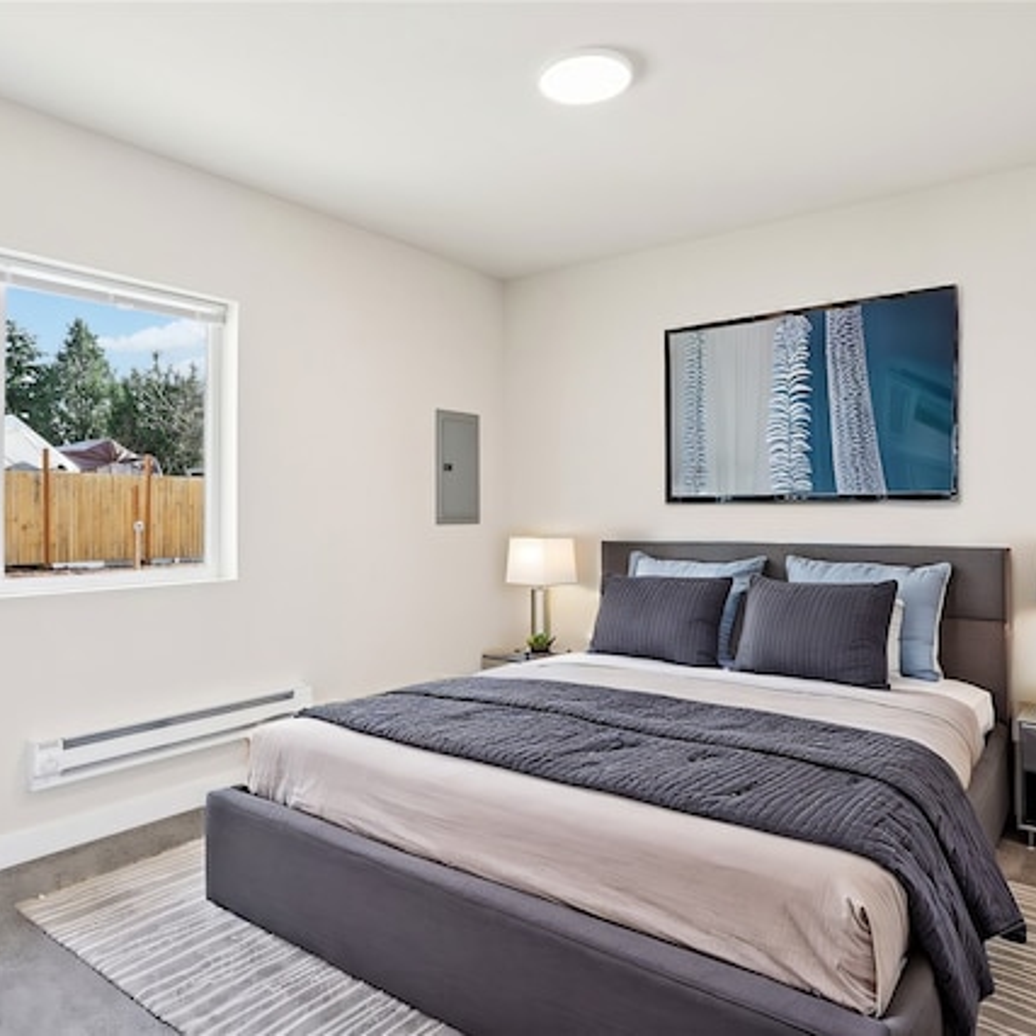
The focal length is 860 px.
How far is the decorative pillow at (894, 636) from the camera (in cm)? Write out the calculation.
Opposite edges: (896, 598), (893, 679)
Physical span ≈ 31.3 cm
Apparent span = √((896 - 893)² + (679 - 598)²) = 81 px
Distance from the camera = focal length · physical span / apparent span = 860 · 31.3 / 81 = 332.3 cm
